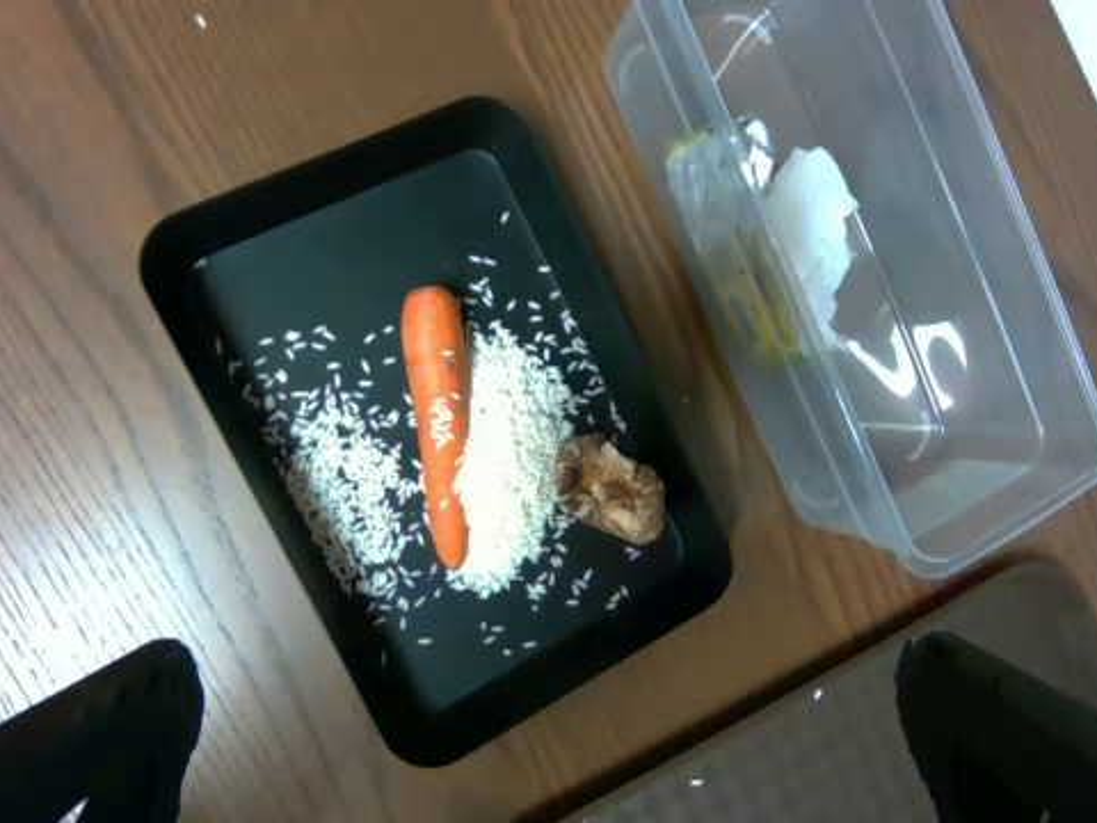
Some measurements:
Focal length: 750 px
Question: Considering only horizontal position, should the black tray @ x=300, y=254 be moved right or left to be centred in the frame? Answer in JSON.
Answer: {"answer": "right"}

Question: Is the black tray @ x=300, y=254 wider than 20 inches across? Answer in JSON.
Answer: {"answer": false}

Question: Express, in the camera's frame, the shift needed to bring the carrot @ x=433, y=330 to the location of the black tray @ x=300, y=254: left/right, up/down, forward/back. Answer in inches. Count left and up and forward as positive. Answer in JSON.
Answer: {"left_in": 3, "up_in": 2, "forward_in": 0}

